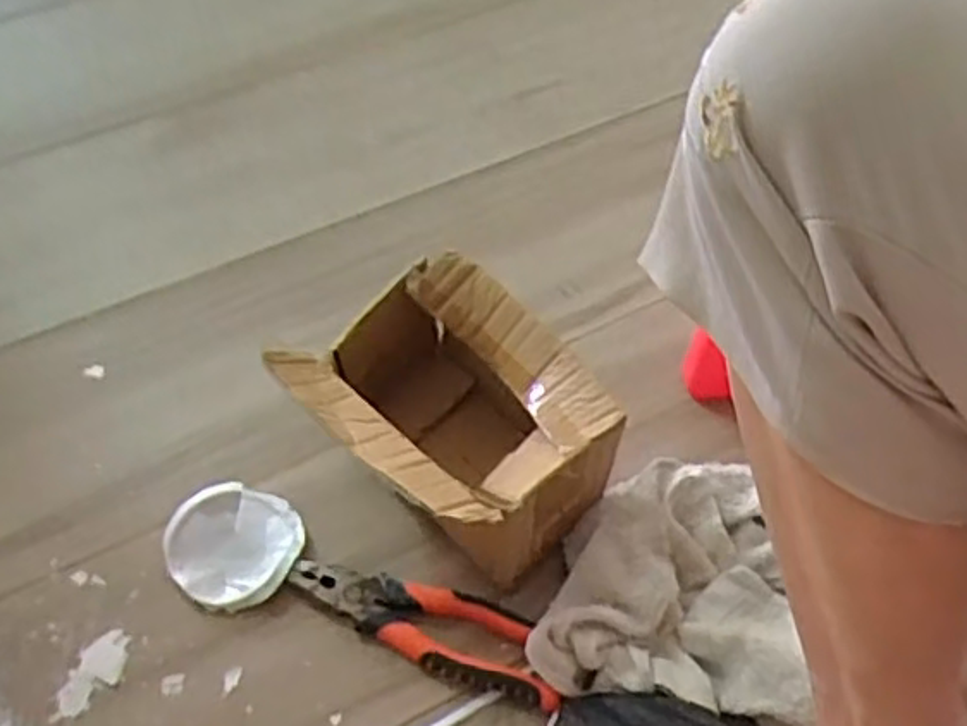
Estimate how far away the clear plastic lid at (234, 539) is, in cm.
65.1
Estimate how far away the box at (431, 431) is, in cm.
64.6
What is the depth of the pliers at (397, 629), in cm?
62.8
